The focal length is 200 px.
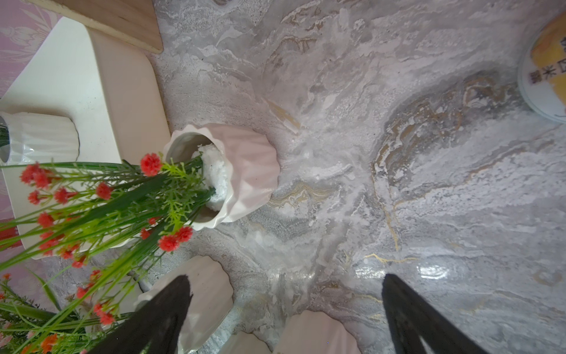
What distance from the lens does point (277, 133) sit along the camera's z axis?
22.1cm

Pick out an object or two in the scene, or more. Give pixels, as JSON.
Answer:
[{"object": "round yellow-labelled tub", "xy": [544, 70]}]

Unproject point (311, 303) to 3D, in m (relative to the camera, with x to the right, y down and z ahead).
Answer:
(0.032, 0.140, 0.230)

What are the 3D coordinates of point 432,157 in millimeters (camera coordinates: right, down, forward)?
(125, -13, 167)

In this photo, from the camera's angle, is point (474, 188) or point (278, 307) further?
point (278, 307)

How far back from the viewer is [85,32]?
0.21m

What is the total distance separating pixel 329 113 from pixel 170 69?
229 mm

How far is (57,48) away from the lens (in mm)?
254

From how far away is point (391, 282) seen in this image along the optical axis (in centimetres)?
9.5

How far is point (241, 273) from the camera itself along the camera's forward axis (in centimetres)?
26.6

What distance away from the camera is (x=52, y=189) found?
0.347ft

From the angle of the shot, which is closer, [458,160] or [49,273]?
[458,160]

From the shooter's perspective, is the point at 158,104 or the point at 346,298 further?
the point at 158,104

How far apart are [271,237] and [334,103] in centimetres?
15.7

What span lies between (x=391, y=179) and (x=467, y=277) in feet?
0.32

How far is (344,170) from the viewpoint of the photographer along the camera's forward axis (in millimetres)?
197

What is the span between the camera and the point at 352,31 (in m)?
0.18

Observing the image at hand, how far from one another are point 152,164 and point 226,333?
297mm
